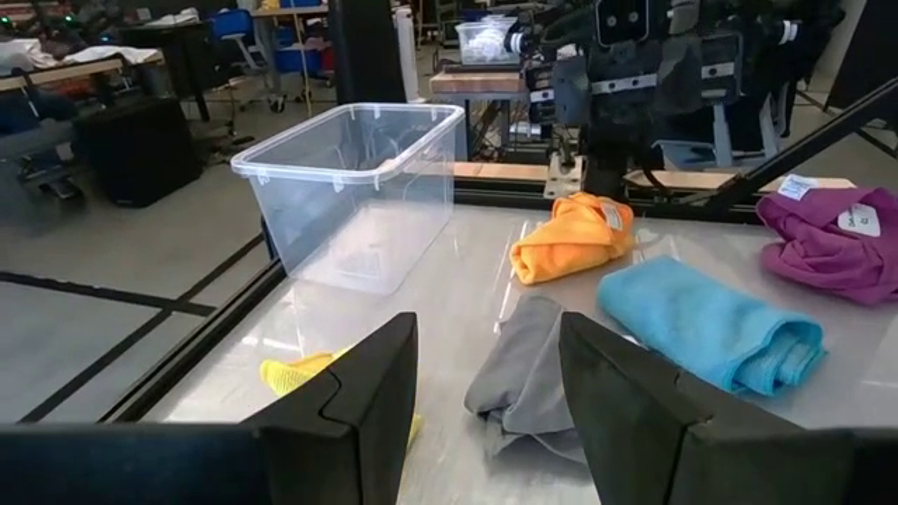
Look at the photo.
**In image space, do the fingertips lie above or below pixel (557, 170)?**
Below.

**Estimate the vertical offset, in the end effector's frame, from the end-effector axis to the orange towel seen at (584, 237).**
Down by 0.09m.

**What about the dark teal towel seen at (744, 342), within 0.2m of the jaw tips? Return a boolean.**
False

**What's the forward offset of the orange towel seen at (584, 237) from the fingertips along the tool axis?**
0.37m.

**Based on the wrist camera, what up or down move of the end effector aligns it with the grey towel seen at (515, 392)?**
Down by 0.14m.

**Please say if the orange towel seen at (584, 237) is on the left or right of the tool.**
Right.

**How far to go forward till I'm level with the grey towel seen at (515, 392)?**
0.17m.

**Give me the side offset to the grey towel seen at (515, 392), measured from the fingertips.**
Right by 0.03m.

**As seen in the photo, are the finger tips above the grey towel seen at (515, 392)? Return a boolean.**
True.

